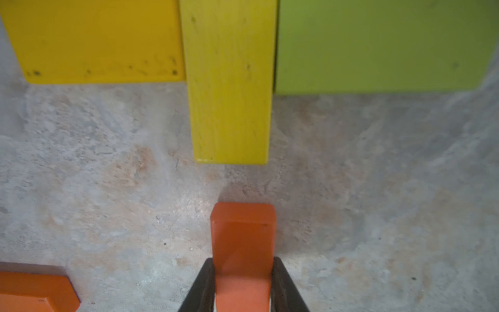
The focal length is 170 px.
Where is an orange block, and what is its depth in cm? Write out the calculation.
Pixel: (243, 223)
Edges: (213, 257), (273, 257)
Apparent span = 273 − 213 = 60 px
True span ≈ 2.8 cm
Distance = focal length × true span / apparent span = 170 × 2.8 / 60 = 7.9 cm
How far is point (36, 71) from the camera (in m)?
0.065
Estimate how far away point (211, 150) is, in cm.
6.8
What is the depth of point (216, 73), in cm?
5.9
